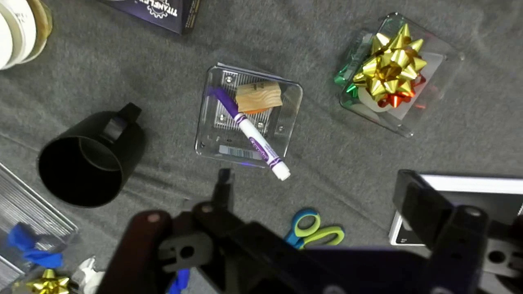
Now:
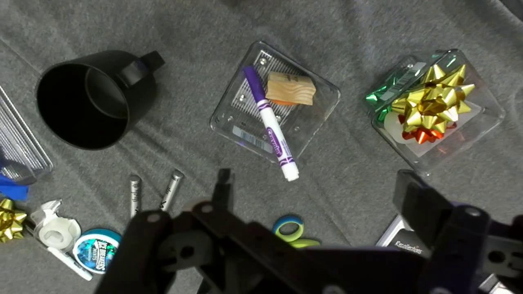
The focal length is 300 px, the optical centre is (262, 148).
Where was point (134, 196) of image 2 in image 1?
hidden
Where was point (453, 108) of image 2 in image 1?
[409, 67]
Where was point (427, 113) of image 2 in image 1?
[388, 79]
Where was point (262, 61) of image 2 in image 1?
[228, 79]
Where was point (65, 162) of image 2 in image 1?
[87, 221]
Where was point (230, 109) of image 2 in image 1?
[215, 130]
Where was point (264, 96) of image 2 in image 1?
[238, 110]
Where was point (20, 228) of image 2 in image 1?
[66, 291]
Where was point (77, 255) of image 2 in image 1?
out of view
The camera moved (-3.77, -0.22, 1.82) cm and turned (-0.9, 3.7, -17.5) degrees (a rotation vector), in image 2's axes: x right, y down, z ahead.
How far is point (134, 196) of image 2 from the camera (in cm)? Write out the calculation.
Match in image 1: hidden, so can't triangulate
Depth by eye ≈ 42.8 cm
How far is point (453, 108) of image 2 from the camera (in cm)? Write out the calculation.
Match in image 1: (409, 67)
Lens distortion: small
With the camera's turn undone = (409, 67) rotated by (0.9, -3.7, 17.5) degrees = (404, 108)
Shift in x = 404 - 453 = -49 px
Pixels from centre = 404 - 262 = 142 px
Depth = (focal length · move right - pixels from centre · move ahead) / shift = (300 · (-3.77) - 142 · 1.82) / (-49) = (-1131 - 258.44) / (-49) = -1389.44 / (-49) = 28.4 cm
